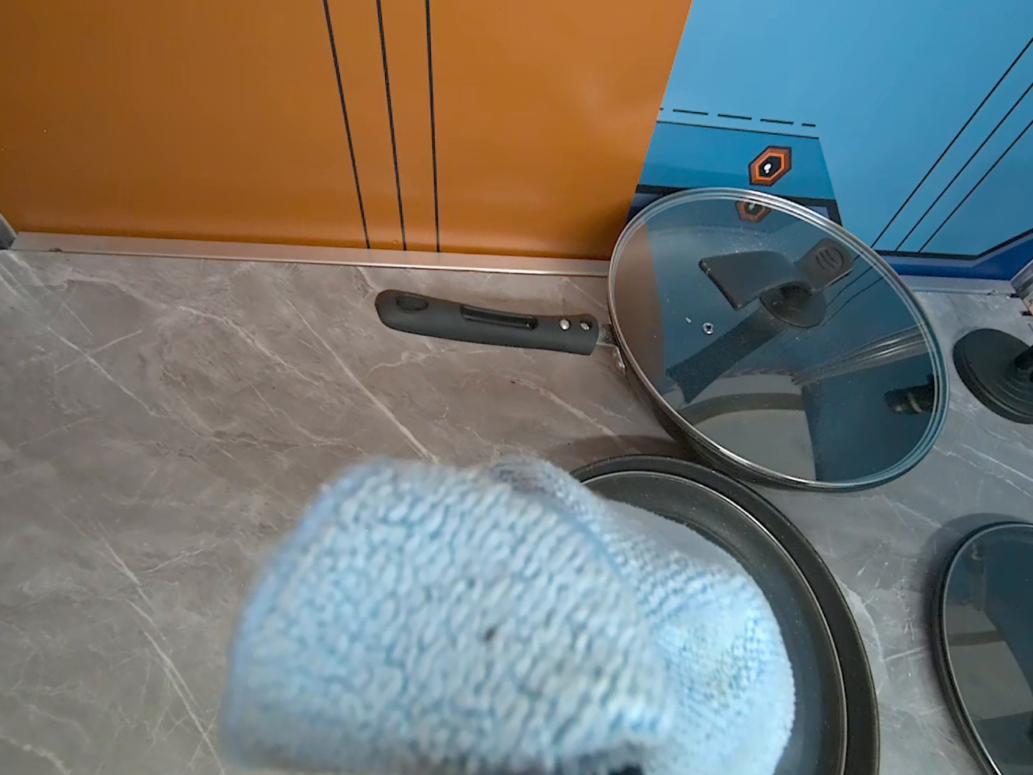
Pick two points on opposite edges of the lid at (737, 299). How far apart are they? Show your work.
Real size ~ 31.0 cm
Edges: (646, 208), (907, 469)
Apparent size = sqrt((907 - 646)**2 + (469 - 208)**2) = 369 px
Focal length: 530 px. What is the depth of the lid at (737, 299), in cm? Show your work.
Distance from the camera = focal length * real size / apparent size = 530 * 31.0 / 369 = 44.5 cm
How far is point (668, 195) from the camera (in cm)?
52.1
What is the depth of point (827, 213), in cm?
60.7
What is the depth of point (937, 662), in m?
0.42
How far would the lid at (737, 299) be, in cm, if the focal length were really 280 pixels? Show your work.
Distance from the camera = focal length * real size / apparent size = 280 * 31.0 / 369 = 23.5 cm
